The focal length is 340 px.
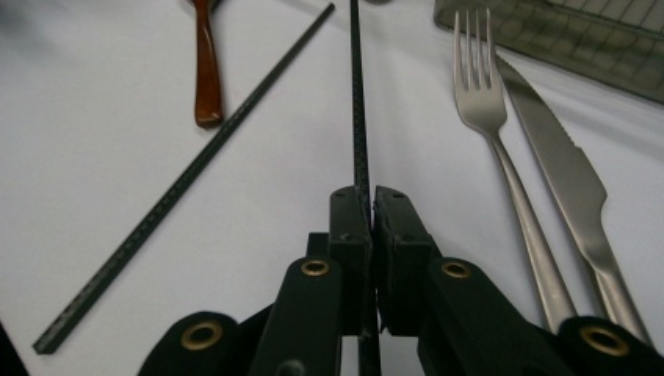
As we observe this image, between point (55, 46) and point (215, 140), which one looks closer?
point (215, 140)

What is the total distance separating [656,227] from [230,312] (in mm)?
168

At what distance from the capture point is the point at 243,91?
198 millimetres

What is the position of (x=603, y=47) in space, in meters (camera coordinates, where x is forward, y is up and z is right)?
(0.158, 0.066, 0.128)

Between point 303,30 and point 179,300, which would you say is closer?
point 179,300

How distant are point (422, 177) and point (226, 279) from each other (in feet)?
0.32

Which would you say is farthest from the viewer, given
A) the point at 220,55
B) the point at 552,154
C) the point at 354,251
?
the point at 220,55

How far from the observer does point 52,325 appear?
140 mm

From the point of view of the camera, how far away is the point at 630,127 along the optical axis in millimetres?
154

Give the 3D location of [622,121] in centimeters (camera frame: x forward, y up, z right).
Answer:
(15.6, 3.1, 13.5)

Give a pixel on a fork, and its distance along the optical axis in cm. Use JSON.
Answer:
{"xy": [503, 149], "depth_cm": 15.5}

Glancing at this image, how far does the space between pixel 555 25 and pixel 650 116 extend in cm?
6.1

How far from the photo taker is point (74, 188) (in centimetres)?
17.7

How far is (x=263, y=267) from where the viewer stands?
14.2cm

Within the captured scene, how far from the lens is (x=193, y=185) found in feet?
0.55

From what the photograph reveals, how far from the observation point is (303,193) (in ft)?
0.52

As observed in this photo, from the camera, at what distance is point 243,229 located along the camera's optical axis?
0.15m

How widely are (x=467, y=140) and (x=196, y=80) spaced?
154mm
